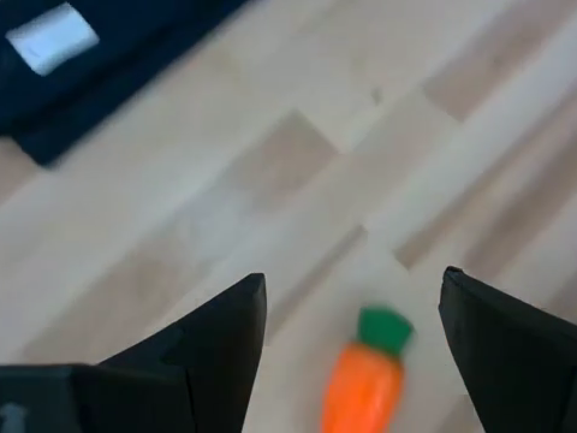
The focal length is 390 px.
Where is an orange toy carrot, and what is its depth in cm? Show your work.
Position in the image: (367, 377)
Edge pixels: (337, 365), (401, 381)
Size in the image = sqrt((401 - 337)**2 + (381 - 365)**2) = 66 px
Physical size ~ 3.5 cm
Depth = focal length * physical size / size in the image = 390 * 3.5 / 66 = 20.7 cm
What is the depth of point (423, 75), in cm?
28.2
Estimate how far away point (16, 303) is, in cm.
24.8
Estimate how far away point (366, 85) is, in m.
0.280
